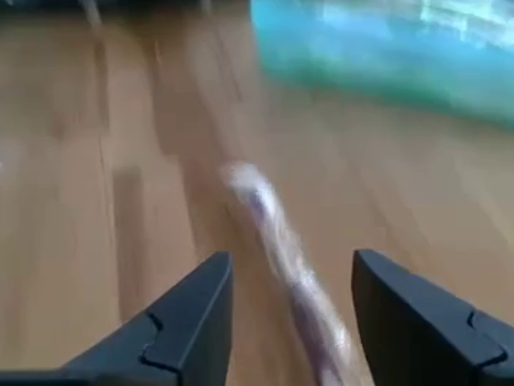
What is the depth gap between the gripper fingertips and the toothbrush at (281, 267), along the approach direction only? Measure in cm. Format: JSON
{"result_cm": 13.6}
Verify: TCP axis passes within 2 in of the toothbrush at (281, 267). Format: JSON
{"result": false}
